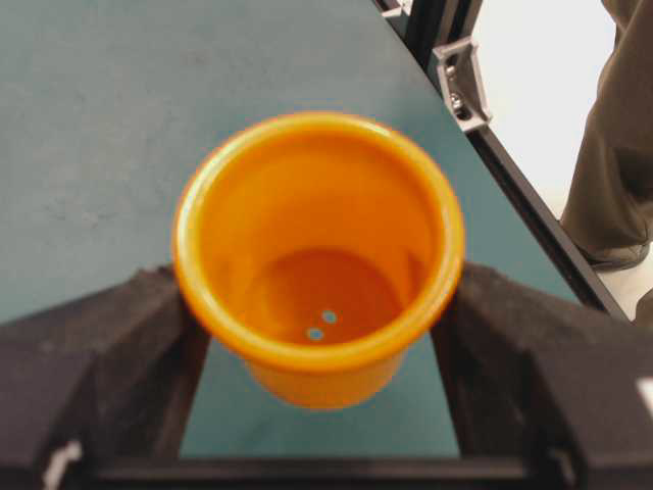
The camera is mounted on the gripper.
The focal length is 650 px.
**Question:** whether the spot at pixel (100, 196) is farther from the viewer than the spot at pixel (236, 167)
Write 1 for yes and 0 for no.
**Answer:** 1

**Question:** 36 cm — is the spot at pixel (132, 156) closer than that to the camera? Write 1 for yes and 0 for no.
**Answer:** 1

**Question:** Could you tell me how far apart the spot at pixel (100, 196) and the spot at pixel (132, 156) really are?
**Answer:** About 2 cm

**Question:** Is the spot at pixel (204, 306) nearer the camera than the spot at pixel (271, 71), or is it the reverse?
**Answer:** The spot at pixel (204, 306)

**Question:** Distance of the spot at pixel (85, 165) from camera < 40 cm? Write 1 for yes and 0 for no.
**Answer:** 1

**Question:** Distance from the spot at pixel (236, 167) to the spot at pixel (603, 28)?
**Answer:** About 129 cm

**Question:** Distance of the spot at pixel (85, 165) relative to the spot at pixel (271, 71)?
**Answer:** About 8 cm

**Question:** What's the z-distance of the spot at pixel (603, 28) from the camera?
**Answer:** About 123 cm

